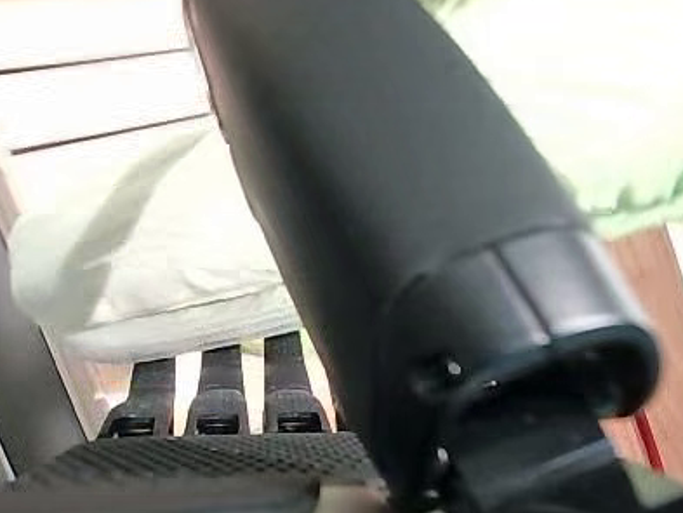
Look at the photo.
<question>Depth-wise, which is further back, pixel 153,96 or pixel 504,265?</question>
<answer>Pixel 153,96.</answer>
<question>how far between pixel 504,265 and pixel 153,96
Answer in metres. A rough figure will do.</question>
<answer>Approximately 0.56 meters.</answer>
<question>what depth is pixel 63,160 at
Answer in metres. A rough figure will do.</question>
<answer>Approximately 0.47 meters.</answer>
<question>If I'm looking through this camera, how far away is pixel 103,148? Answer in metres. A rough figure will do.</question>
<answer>Approximately 0.50 meters.</answer>
